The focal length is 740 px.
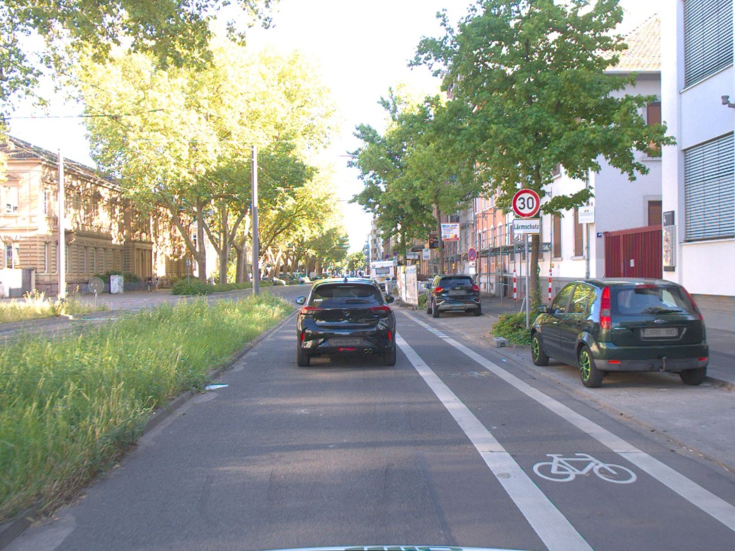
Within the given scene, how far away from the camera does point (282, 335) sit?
62.0 ft

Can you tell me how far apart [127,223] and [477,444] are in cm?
7807

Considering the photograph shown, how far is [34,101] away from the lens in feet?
86.2

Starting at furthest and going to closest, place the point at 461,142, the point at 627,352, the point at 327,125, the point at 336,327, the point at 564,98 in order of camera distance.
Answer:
the point at 327,125
the point at 564,98
the point at 461,142
the point at 336,327
the point at 627,352

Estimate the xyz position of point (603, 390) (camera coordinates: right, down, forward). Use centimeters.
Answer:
(317, 147, 997)

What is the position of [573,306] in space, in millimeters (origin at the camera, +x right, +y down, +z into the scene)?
(3176, 449, 11420)

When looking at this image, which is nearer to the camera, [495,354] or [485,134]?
[495,354]

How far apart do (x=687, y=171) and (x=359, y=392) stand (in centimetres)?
1321

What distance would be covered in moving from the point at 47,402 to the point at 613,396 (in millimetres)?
6718

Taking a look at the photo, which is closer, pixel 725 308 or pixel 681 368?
pixel 681 368

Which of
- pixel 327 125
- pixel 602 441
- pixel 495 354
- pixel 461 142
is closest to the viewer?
pixel 602 441

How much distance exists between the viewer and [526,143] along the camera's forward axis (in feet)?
51.3

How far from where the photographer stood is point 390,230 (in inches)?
2117

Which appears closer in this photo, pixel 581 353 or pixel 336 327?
pixel 581 353

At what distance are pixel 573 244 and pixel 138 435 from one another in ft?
79.7

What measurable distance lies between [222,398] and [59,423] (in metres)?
3.59

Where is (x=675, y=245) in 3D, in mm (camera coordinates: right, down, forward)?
(7986, -739, 19231)

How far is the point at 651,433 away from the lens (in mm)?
7439

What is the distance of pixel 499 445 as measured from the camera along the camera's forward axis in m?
6.72

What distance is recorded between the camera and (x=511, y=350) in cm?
1521

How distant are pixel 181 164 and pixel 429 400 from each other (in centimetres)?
5542

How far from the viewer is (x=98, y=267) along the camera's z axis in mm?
71819

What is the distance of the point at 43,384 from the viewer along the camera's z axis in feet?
21.1
